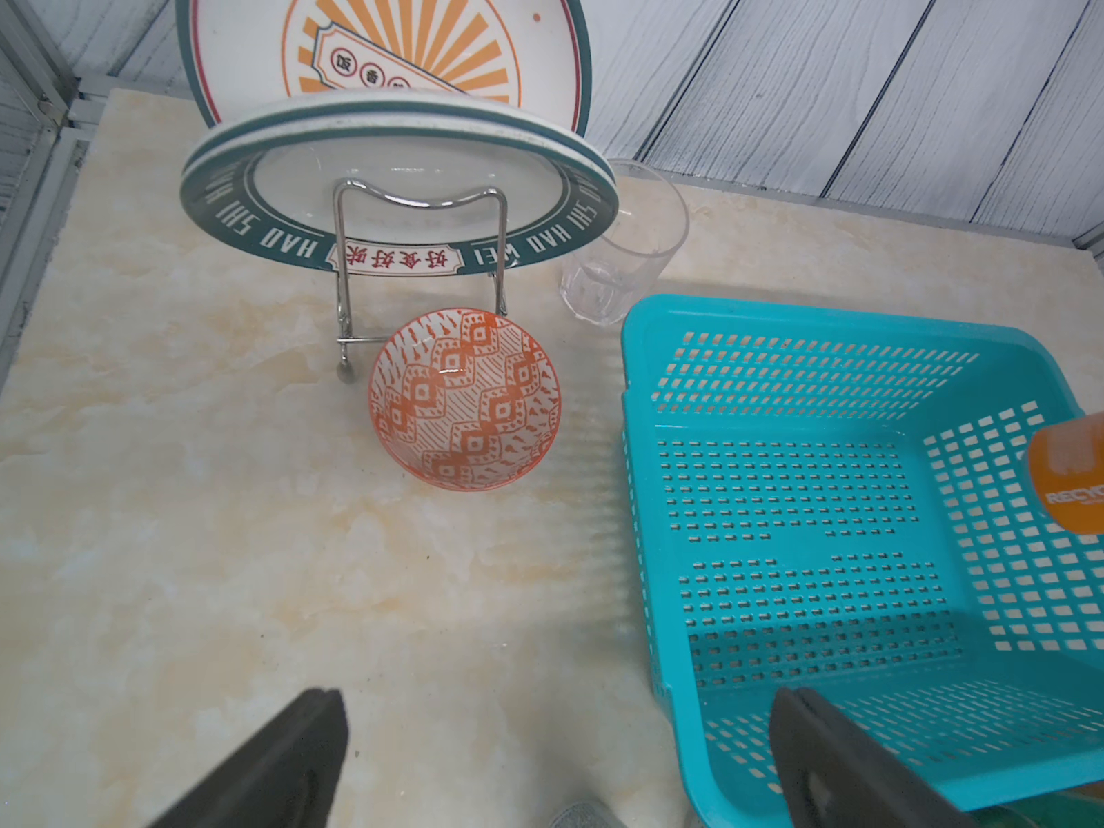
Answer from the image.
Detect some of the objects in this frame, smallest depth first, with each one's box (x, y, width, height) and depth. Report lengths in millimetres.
- white plate: [181, 90, 437, 187]; 207 mm
- white plate: [176, 0, 415, 134]; 218 mm
- orange patterned bowl: [369, 308, 193, 183]; 329 mm

